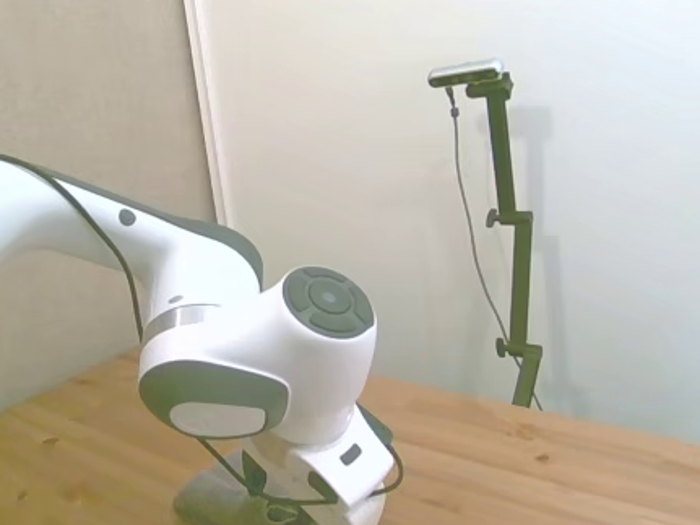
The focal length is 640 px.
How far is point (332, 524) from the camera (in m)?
0.572
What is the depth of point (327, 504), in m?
0.564
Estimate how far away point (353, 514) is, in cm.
52.7
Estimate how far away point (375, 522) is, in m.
0.554
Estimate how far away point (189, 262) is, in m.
0.511
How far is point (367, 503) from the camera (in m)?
0.535
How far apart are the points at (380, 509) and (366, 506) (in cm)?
2.3
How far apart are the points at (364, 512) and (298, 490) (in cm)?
7.9
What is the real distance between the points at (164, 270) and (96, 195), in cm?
8.0
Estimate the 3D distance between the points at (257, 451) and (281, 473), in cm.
3.3
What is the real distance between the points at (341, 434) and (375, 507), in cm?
7.5
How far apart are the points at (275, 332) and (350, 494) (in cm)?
16.6
